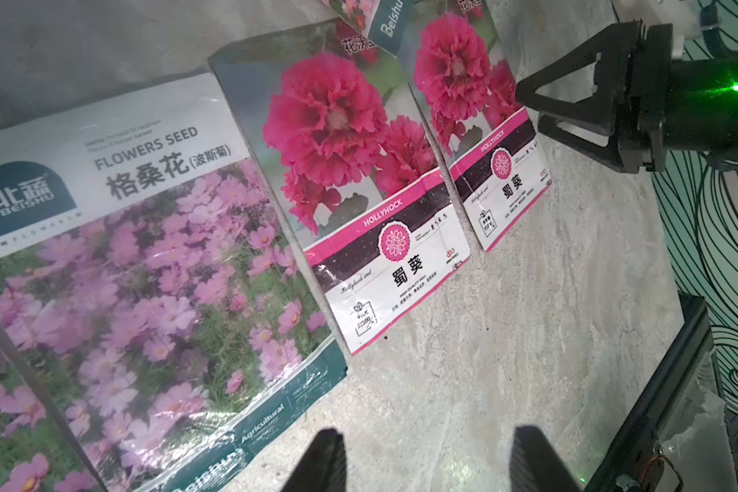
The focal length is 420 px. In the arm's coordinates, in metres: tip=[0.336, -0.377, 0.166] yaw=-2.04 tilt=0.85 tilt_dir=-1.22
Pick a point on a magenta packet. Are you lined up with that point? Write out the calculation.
Magenta packet: pixel (349, 146)
Where the gripper would land if it went straight down: (247, 339)
Error right in the image ≈ 0.055 m
Error up in the image ≈ 0.101 m
Image right, in the arm's axes = (cos(yaw), sin(yaw)) = (cos(-2.04), sin(-2.04)) = (-0.452, -0.892)
Image up, in the arm's axes = (-sin(yaw), cos(yaw)) = (0.892, -0.452)
Move = error right * image right + error up * image up = 0.055 * (-0.452, -0.892) + 0.101 * (0.892, -0.452) = (0.065, -0.095) m
Target = tip + move = (0.336, -0.377) + (0.065, -0.095) = (0.401, -0.472) m
Distance to move = sqrt(0.065^2 + (-0.095)^2) = 0.115 m
Lined up (within 0.02 m)? 0.115 >= 0.02, so no
